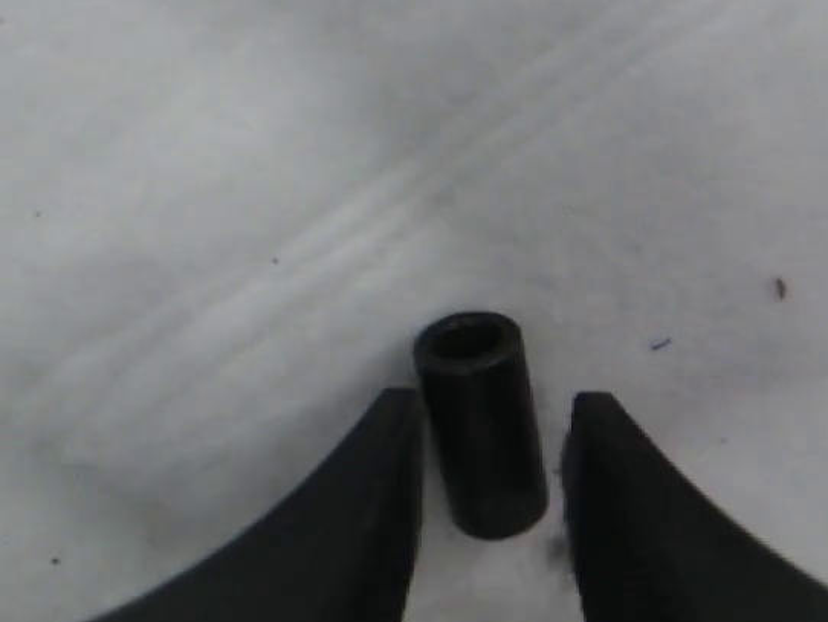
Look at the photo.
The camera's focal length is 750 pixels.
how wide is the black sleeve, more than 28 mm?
no
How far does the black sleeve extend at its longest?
Around 38 mm, longest side.
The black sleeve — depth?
Roughly 119 mm.
